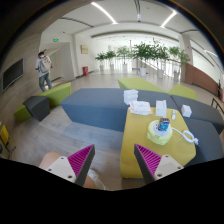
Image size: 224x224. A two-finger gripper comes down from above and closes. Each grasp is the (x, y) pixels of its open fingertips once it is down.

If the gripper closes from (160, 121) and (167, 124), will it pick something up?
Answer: No

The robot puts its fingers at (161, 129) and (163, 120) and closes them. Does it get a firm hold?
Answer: Yes

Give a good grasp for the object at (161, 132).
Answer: [[156, 119], [171, 126]]

